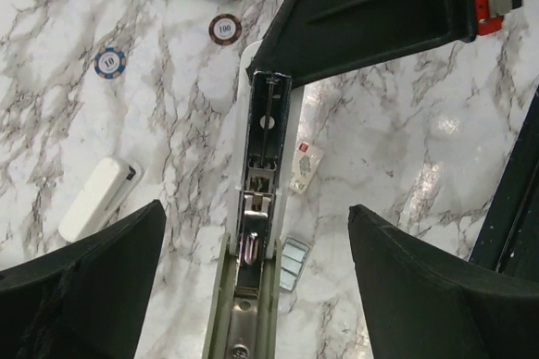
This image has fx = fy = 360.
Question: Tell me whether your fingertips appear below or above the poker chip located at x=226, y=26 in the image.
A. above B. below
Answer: B

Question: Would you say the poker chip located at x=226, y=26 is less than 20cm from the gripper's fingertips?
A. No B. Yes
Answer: A

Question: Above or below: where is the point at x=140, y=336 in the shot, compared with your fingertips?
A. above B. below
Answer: B

